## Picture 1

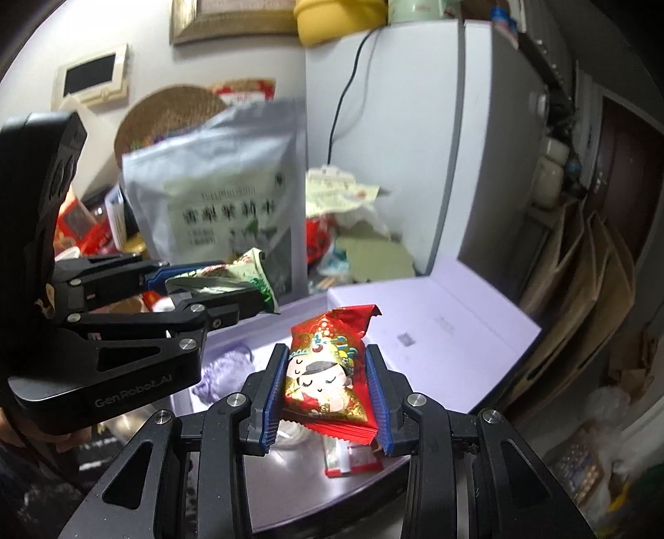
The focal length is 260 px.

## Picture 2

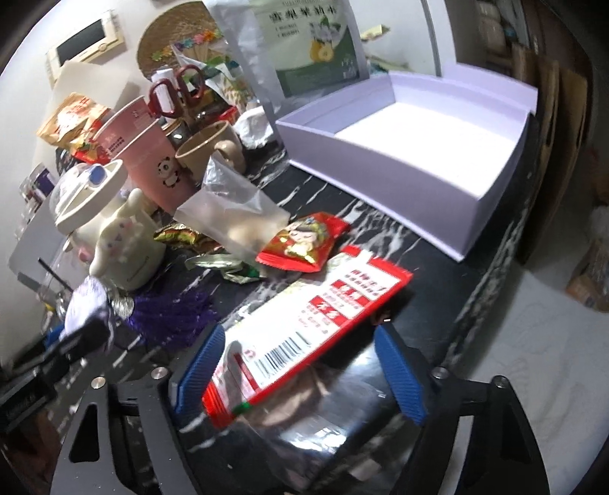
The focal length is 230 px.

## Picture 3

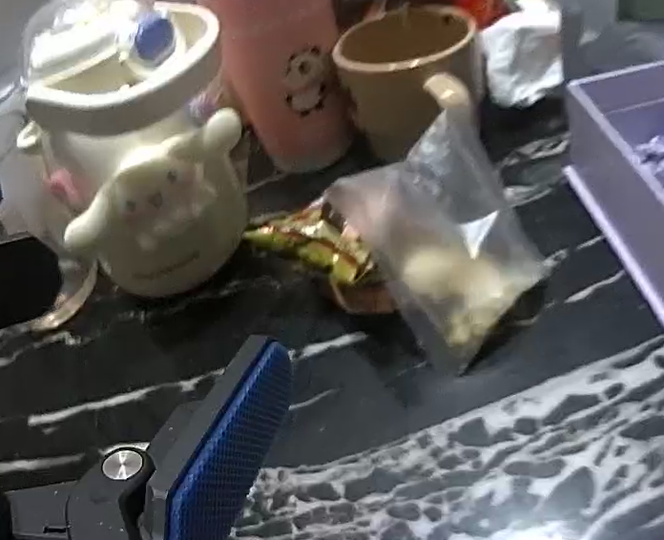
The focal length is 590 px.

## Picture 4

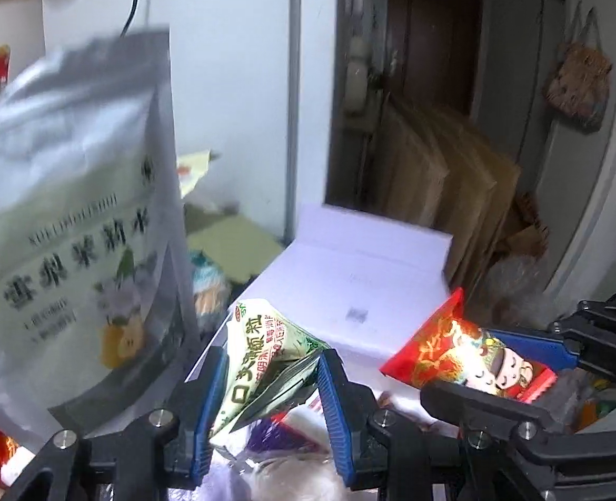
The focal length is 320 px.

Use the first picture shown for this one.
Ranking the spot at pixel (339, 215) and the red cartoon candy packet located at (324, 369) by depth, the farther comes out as the spot at pixel (339, 215).
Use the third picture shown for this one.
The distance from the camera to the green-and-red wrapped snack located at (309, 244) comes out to 26 cm.
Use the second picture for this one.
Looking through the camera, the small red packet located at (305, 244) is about 15 cm away.
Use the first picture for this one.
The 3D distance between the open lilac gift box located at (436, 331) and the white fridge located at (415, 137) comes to 32 cm.
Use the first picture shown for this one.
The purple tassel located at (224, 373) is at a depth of 26 cm.
